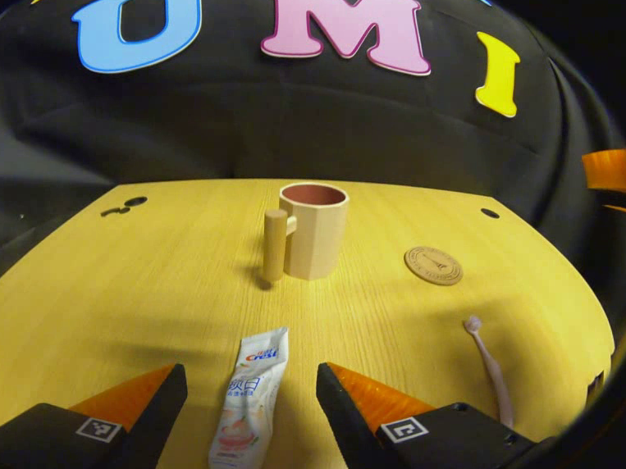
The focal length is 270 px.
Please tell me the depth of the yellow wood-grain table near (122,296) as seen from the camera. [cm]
About 22.4 cm from the camera.
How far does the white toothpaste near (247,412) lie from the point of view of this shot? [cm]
Around 13.1 cm.
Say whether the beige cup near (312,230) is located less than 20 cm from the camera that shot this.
nope
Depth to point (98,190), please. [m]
Maybe 0.505 m.
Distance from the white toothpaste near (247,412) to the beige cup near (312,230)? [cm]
It's about 19.6 cm.
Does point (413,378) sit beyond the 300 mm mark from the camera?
nope
